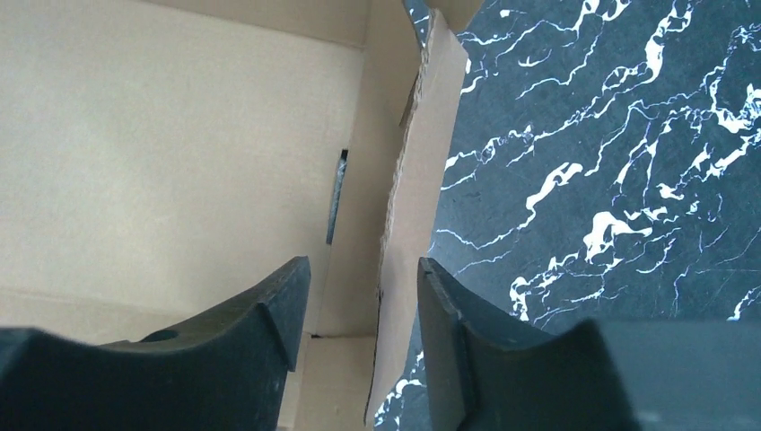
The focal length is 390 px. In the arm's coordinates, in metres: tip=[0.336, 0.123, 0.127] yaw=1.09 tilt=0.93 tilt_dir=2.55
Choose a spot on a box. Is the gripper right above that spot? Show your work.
Box: at (188, 107)
Spot straight below the gripper: (343, 255)
Gap right in the picture ≈ -0.099 m
Gap up in the picture ≈ 0.094 m
Picture right, in the arm's axes = (cos(yaw), sin(yaw)) = (cos(1.09), sin(1.09)) = (0.462, 0.887)
Picture up, in the arm's axes = (-sin(yaw), cos(yaw)) = (-0.887, 0.462)
Move = gap right × picture right + gap up × picture up = -0.099 × (0.462, 0.887) + 0.094 × (-0.887, 0.462) = (-0.129, -0.044) m
Goal = tip + move = (0.336, 0.123) + (-0.129, -0.044) = (0.207, 0.079) m
Distance to move = √((-0.129)² + (-0.044)²) = 0.136 m
Lined up (within 0.02 m)? 0.136 ≥ 0.02, so no
